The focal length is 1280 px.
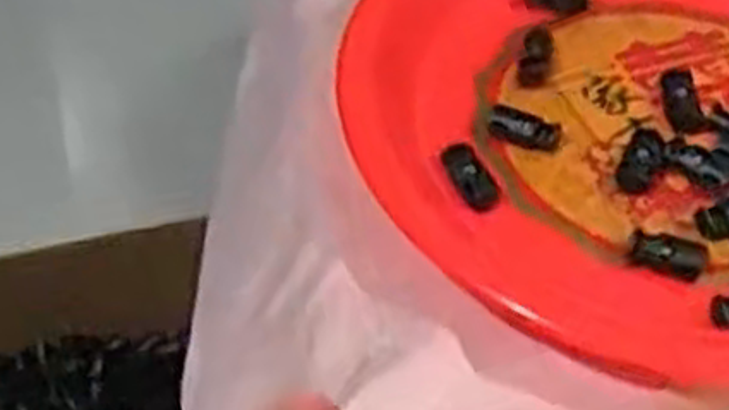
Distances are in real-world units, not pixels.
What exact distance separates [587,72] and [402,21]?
0.08 metres

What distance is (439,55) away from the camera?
1.707 feet

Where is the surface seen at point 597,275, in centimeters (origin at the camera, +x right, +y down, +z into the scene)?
(7.9, 2.4, 43.1)

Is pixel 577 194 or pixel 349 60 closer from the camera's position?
pixel 577 194

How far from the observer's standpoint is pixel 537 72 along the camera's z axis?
1.628ft

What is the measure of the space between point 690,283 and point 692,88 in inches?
3.79

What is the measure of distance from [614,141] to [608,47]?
0.06 meters

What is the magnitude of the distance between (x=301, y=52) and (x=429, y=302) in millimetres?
148

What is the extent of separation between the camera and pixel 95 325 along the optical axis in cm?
90.3

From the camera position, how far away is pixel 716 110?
1.596 ft

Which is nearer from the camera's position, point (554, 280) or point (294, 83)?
point (554, 280)

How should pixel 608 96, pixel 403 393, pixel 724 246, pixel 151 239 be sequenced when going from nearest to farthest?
pixel 403 393 < pixel 724 246 < pixel 608 96 < pixel 151 239

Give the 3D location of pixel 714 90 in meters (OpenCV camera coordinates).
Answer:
(0.138, -0.045, 0.495)

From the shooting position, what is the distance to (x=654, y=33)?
0.53 metres

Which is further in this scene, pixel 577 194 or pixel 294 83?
pixel 294 83

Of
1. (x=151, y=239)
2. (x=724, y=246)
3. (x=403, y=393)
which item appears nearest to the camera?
(x=403, y=393)

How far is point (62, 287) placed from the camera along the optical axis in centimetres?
87.6

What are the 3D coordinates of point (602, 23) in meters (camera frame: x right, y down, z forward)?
(0.100, -0.076, 0.530)

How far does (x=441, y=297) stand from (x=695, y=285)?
8.9 centimetres

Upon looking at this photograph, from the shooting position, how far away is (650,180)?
0.46m

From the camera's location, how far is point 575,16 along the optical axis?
0.53 metres

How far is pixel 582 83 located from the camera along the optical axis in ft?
1.63
